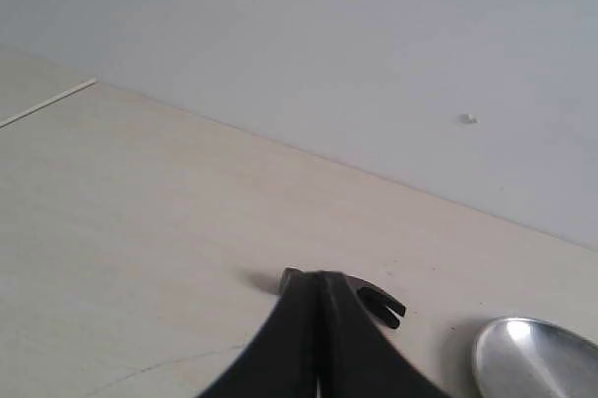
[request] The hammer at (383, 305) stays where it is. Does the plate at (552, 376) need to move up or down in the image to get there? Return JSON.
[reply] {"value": "up"}
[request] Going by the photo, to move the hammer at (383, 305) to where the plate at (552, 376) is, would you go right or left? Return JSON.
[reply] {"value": "right"}
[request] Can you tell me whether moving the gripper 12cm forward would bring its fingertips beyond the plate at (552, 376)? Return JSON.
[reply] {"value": false}
